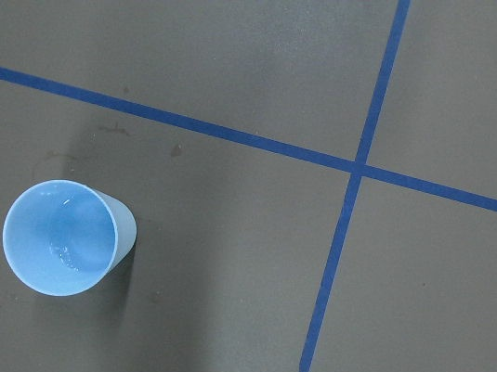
A grasp on the cup requires a jaw opening of about 80 millimetres.
